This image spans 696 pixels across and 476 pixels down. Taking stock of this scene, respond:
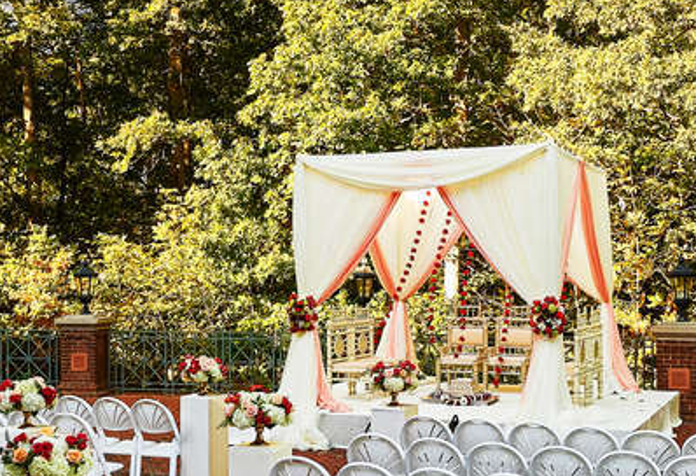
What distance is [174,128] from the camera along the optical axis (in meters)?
21.3

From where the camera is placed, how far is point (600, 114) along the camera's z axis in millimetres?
16566

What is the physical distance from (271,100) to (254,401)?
12773 mm

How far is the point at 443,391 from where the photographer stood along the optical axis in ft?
42.2

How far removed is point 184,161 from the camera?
2300 centimetres

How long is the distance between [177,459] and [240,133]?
13.5 metres

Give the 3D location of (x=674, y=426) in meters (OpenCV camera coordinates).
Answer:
(4.23, 2.44, 13.00)

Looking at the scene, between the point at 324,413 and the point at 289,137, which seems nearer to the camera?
the point at 324,413

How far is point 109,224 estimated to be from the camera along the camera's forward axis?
23560mm

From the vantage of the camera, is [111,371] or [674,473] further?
[111,371]

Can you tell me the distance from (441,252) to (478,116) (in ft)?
21.1

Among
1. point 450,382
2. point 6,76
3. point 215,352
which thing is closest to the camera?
point 450,382

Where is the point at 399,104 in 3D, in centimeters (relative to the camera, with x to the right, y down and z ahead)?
(96, -244, 1886)

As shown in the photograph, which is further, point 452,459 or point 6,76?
point 6,76

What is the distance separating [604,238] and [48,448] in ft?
30.1

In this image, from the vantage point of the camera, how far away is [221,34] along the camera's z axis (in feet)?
74.2

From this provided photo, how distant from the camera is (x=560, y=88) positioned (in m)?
17.3

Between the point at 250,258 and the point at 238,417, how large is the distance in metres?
12.6

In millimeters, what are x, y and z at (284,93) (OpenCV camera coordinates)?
(-1189, -2708, 19537)

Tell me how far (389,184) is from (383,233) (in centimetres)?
311

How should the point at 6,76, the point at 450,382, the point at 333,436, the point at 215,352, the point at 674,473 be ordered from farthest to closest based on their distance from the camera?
the point at 6,76
the point at 215,352
the point at 450,382
the point at 333,436
the point at 674,473

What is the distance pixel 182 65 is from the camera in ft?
74.6

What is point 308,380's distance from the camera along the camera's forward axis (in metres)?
11.6
